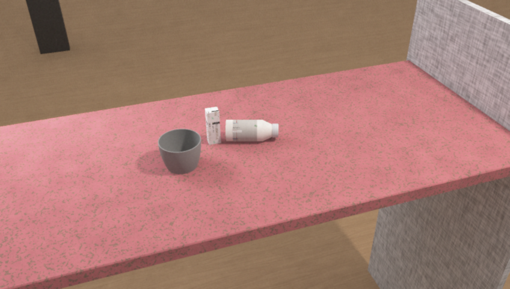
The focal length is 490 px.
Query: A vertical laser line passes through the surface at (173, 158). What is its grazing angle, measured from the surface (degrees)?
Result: 5
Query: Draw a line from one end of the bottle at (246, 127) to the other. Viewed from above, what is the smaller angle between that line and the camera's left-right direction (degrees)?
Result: 1
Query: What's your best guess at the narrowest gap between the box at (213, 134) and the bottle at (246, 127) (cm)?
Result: 1.2
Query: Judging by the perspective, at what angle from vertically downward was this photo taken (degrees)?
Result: 56
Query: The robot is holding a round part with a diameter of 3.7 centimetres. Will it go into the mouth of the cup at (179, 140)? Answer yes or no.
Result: Yes.
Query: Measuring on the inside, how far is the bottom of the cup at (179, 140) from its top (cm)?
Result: 5.8
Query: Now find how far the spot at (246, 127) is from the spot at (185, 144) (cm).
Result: 13.3
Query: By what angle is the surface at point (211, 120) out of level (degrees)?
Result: 90
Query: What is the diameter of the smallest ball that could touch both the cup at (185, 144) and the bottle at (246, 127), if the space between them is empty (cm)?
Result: 7.1
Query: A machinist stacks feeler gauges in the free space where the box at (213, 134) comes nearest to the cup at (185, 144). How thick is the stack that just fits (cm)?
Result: 4.4
